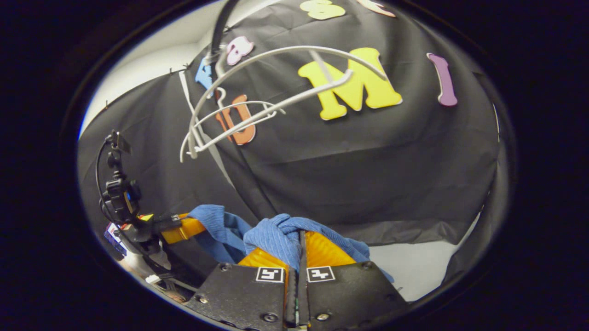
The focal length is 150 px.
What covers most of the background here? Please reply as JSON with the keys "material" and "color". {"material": "fabric-like sheet", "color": "black"}
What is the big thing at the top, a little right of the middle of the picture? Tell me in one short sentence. It is a large yellow letter M.
Compute the depth of pixel x=262, y=210 in camera coordinates. A rough figure will do. 1071 mm
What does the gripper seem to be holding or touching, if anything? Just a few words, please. A blue cloth
